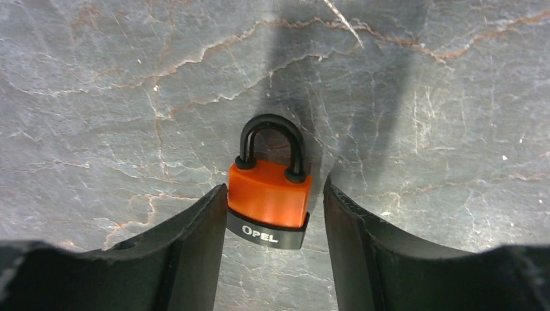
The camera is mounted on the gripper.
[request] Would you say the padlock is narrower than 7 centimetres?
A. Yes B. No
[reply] A.
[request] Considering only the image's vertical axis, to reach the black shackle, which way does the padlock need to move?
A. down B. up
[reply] B.
